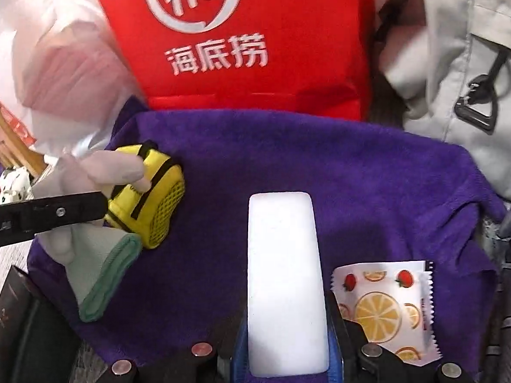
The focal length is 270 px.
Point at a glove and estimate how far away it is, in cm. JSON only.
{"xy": [86, 179], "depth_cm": 14.3}
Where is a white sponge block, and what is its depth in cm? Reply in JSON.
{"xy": [283, 278], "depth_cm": 9.9}
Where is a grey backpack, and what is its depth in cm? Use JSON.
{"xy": [463, 58], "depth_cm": 12.5}
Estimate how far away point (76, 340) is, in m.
0.148
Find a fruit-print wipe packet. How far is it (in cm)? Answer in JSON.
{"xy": [385, 309], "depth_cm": 13.5}
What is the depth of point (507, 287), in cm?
12.2
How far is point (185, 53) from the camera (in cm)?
17.3
